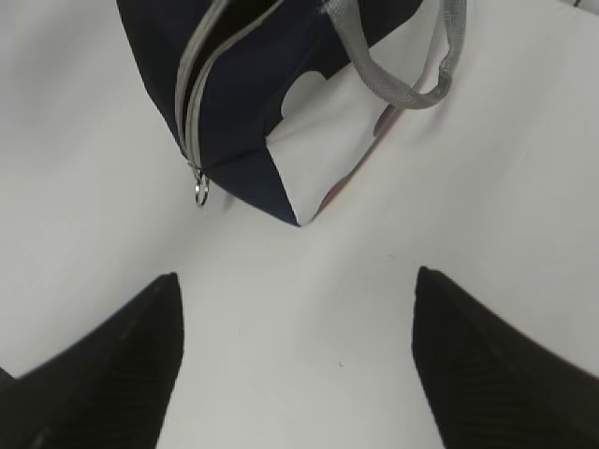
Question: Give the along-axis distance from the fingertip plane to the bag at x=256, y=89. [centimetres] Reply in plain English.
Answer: 17.2 cm along the approach axis.

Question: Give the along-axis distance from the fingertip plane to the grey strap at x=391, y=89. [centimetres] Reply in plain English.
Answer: 20.0 cm along the approach axis.

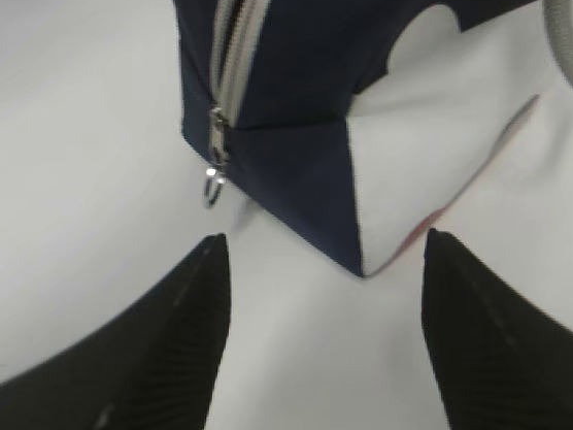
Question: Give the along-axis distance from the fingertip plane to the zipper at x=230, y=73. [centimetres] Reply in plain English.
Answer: 8.7 cm along the approach axis.

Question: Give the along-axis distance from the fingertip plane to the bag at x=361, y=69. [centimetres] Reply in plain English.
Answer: 9.0 cm along the approach axis.

